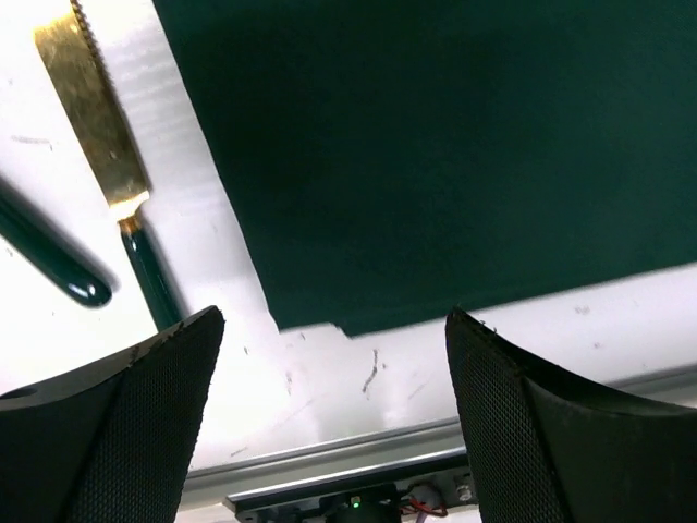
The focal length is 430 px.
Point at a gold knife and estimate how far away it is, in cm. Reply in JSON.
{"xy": [66, 46], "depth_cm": 12.9}
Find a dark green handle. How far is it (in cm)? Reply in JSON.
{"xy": [25, 229], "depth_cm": 16.2}
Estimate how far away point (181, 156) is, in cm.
15.7
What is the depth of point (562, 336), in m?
0.253
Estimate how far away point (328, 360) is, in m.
0.244
